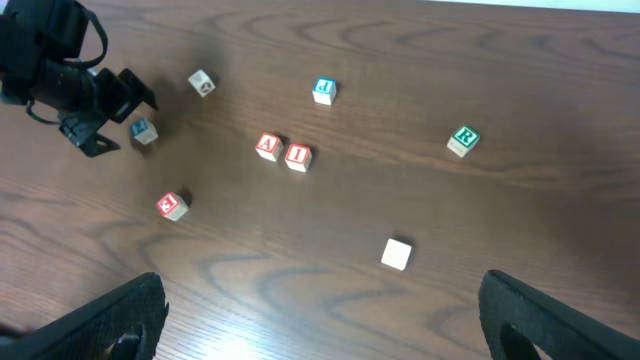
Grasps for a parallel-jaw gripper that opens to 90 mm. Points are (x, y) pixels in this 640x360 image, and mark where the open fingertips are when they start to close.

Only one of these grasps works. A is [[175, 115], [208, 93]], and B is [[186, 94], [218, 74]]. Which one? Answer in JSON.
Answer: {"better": "B", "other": "finger_hits_object"}

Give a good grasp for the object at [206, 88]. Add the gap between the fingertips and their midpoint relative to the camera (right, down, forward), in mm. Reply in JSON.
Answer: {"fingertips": [[193, 94], [215, 78]], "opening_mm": 51, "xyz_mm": [-210, -171, 604]}

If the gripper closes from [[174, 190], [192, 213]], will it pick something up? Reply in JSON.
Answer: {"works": true}

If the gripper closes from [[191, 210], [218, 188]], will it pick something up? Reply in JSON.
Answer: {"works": false, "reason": "finger_hits_object"}

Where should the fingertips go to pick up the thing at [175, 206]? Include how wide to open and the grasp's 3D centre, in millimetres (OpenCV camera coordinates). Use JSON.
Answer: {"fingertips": [[163, 219], [189, 196]], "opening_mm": 54, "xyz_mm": [-225, 47, 518]}

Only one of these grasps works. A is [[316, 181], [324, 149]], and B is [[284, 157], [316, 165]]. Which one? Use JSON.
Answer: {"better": "B", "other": "misses"}

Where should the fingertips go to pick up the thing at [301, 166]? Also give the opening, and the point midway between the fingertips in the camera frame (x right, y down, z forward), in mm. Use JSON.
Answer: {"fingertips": [[288, 176], [311, 146]], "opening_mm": 61, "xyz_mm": [-26, -27, 516]}

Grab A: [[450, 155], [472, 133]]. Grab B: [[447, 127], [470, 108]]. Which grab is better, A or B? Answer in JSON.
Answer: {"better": "A", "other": "misses"}

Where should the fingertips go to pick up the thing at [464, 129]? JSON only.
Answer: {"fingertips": [[440, 132], [479, 160]]}

